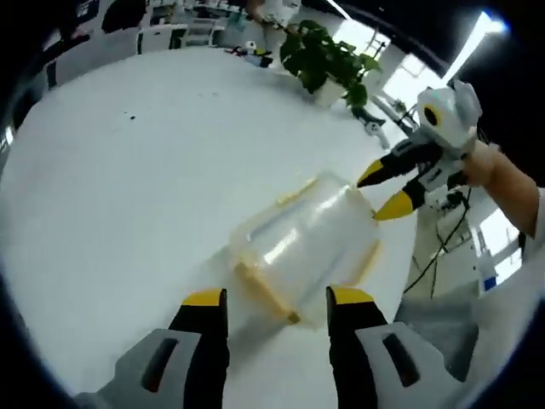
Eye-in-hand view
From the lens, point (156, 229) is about 16.9 cm away.
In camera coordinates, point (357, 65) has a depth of 40.2 cm.
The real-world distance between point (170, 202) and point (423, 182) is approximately 29.9 cm.
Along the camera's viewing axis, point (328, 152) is 39.6 cm out.
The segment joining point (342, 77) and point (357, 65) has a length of 7.0 cm.
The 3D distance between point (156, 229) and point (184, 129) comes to 18.2 cm.
